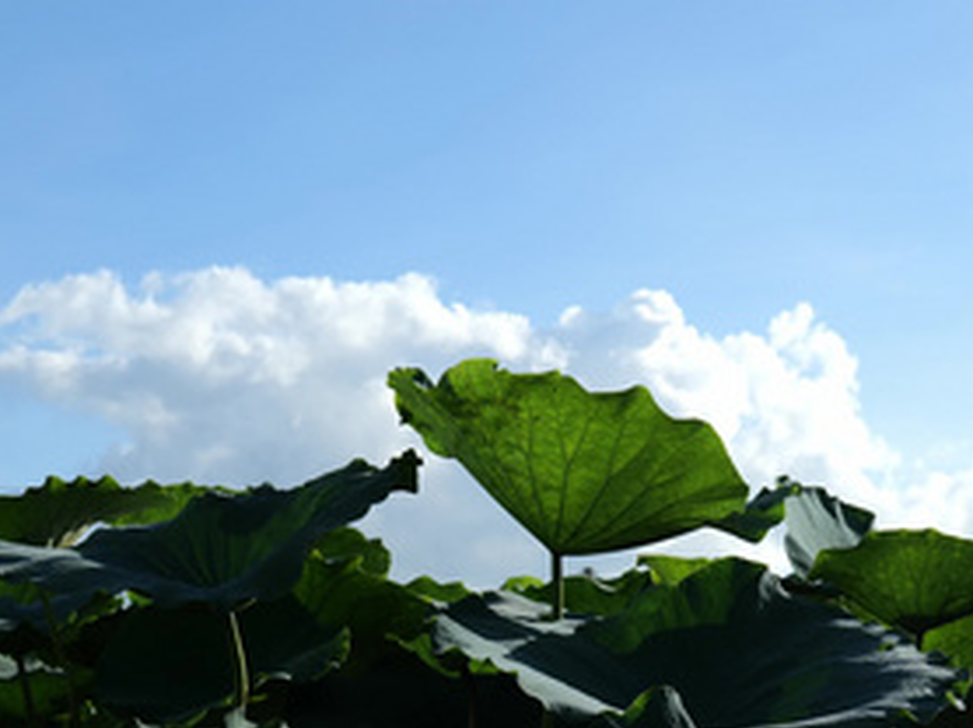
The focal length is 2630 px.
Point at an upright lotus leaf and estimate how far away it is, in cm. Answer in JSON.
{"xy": [712, 656], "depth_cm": 254.3}
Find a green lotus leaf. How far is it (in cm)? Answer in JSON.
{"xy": [208, 544], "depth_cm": 263.7}
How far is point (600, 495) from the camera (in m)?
2.681
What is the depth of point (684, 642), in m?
2.548
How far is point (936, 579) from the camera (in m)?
2.781
